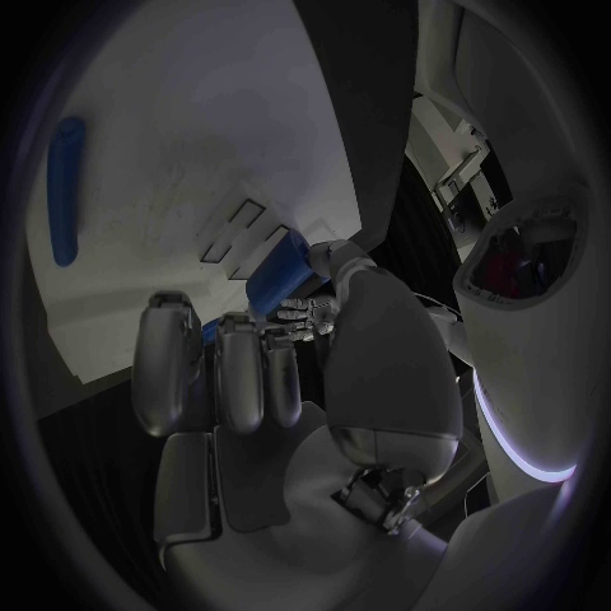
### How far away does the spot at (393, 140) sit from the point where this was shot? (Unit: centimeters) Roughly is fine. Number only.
13

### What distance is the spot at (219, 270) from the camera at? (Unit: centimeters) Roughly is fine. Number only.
17

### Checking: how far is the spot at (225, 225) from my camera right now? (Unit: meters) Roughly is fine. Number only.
0.10

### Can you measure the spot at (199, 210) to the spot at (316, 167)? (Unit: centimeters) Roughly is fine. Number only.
9

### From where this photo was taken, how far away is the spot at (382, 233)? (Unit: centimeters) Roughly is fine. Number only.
47

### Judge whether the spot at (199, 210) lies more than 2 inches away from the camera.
Yes.

